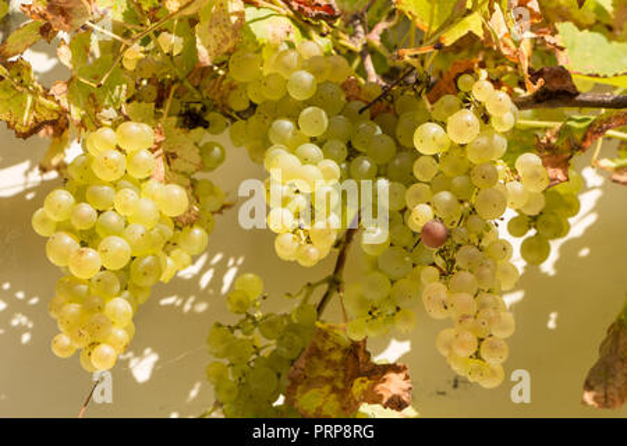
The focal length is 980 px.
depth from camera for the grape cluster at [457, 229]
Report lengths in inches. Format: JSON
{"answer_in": 16.8}

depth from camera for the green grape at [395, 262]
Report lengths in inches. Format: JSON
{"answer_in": 17.8}

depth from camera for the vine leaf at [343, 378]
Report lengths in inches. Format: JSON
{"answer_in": 18.5}

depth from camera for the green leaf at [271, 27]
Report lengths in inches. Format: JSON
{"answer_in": 18.2}

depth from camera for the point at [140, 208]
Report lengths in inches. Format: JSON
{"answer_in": 16.7}

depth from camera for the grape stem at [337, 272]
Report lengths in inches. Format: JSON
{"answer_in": 20.3}

